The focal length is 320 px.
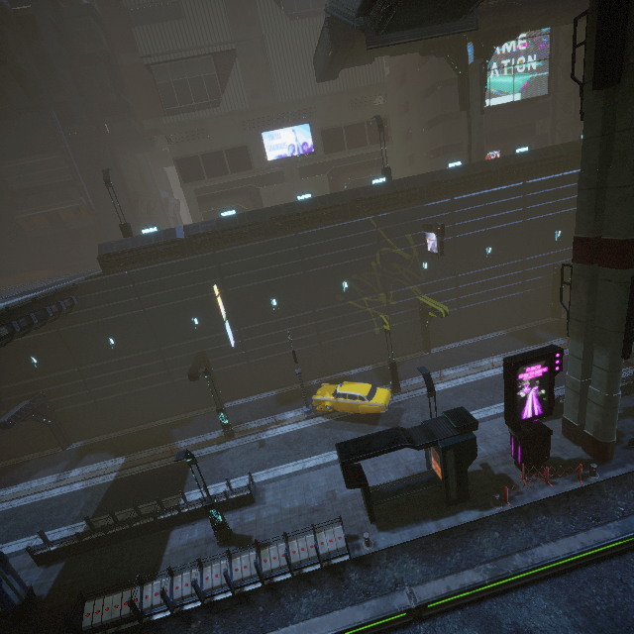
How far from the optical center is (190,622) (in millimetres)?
12289

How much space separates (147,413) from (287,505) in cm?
1569

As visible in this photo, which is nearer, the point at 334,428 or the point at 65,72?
the point at 334,428

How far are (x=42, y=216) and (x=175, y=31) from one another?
22428 mm

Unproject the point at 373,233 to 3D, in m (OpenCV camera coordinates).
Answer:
(4.26, -6.25, 23.69)

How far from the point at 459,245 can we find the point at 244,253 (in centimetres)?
1663

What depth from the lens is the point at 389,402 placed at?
65.4 feet

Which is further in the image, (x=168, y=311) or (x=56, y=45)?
(x=56, y=45)

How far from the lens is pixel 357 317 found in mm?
25531

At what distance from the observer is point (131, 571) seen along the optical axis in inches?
563

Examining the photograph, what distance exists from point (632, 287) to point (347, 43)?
20.7 metres

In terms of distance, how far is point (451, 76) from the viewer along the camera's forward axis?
104ft

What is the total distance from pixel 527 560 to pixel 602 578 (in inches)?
101

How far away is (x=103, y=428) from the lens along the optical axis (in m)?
25.3

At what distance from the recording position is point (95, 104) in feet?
109

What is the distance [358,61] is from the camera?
2473 centimetres

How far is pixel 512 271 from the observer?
26.7 meters

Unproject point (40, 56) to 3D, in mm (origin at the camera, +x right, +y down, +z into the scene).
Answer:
(-25698, -24135, 29422)

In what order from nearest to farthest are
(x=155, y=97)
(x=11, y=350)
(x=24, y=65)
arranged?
(x=11, y=350) < (x=24, y=65) < (x=155, y=97)

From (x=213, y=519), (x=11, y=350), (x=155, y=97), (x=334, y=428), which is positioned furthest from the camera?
(x=155, y=97)

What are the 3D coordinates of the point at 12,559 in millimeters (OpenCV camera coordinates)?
(-15540, 12356, 16172)

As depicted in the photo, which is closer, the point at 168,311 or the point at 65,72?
the point at 168,311

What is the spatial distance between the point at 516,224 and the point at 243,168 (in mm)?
27319
